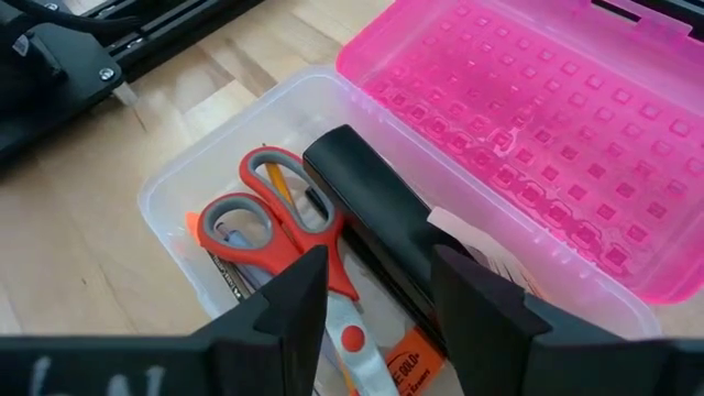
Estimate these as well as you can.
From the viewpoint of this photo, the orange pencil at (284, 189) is 195 mm away.
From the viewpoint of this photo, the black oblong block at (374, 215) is 154 mm away.
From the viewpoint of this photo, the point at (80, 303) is 201 mm away.
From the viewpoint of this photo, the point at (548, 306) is 68 mm away.
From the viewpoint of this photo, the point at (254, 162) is 197 mm away.
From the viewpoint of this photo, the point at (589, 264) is 152 mm away.
